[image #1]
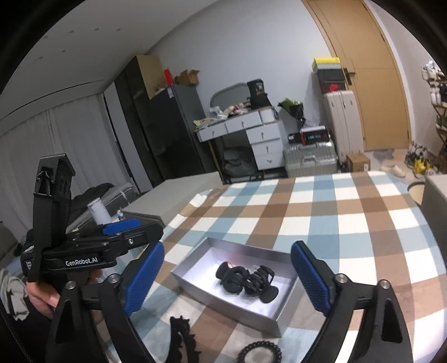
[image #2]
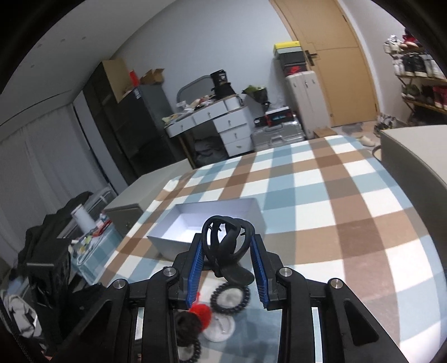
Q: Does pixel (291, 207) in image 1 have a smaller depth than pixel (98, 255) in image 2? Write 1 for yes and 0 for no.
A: 1
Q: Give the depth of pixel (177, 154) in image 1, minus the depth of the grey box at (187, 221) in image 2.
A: 73.1 in.
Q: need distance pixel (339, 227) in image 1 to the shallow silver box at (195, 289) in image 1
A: About 11.2 in.
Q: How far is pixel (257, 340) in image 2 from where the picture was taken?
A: About 5.1 in.
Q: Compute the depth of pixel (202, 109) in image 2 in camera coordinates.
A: About 65.5 in.
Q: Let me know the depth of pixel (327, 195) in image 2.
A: About 11.0 in.
